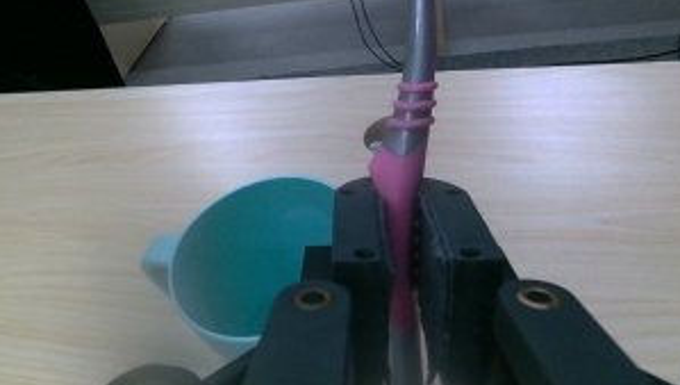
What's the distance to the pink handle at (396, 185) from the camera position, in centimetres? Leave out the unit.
9.6
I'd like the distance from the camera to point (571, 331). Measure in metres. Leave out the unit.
0.062
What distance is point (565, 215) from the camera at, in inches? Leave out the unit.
12.4
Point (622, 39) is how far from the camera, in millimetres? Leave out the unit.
1482
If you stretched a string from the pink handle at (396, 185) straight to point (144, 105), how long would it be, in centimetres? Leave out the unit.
46.8
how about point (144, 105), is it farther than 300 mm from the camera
yes
